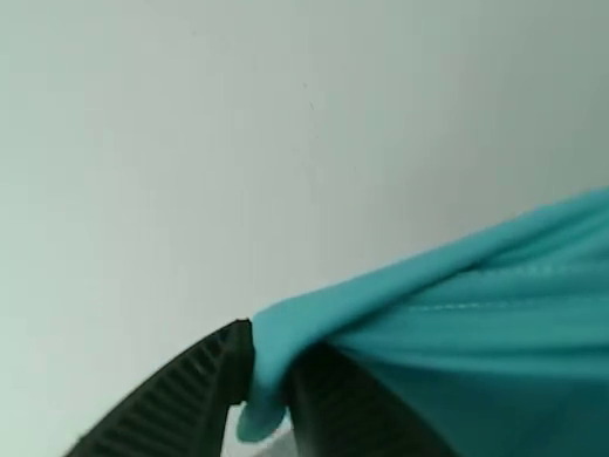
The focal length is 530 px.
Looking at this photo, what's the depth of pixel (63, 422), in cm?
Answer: ~39.3 centimetres
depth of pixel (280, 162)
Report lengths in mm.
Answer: ~346 millimetres
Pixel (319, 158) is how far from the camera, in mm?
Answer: ~350 millimetres
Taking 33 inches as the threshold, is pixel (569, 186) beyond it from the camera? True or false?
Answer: false
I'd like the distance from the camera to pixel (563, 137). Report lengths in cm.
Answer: ~38.9 centimetres
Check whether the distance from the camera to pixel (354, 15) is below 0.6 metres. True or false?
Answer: true
